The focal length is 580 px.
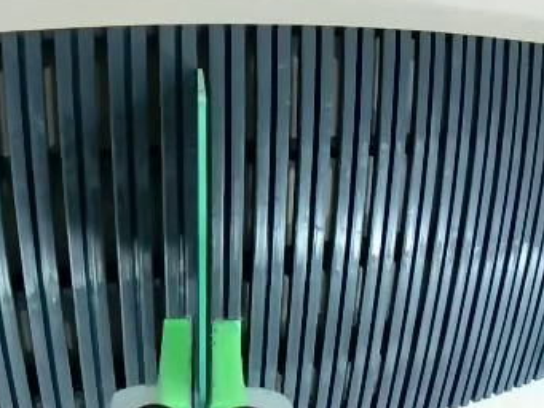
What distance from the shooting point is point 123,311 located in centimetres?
19.1

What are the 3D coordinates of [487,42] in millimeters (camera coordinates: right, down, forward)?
(89, -64, 215)

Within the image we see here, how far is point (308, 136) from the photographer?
19.6 centimetres

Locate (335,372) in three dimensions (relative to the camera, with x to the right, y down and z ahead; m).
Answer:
(0.028, 0.071, 0.235)

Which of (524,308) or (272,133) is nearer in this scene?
(272,133)

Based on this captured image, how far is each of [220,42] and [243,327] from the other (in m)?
0.106

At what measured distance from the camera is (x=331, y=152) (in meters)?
0.207

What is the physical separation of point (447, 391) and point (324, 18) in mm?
185

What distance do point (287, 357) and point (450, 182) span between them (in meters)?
0.096

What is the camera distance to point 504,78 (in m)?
0.225

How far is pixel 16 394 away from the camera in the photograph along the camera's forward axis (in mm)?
186

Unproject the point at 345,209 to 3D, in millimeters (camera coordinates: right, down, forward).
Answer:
(27, 2, 211)

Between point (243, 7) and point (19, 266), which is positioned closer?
point (19, 266)

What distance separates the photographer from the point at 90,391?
197 mm

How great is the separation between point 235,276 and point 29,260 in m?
0.072

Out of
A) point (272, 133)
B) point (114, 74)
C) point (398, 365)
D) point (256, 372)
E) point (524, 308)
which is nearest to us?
point (114, 74)

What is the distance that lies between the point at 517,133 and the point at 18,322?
0.215 m

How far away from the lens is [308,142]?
0.197 m

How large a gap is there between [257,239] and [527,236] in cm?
13.8

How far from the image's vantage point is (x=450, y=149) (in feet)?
0.726

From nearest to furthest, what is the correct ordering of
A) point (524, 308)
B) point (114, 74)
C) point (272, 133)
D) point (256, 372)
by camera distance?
point (114, 74)
point (272, 133)
point (256, 372)
point (524, 308)

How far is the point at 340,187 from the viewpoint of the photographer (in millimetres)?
208

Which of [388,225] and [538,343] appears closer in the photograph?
[388,225]
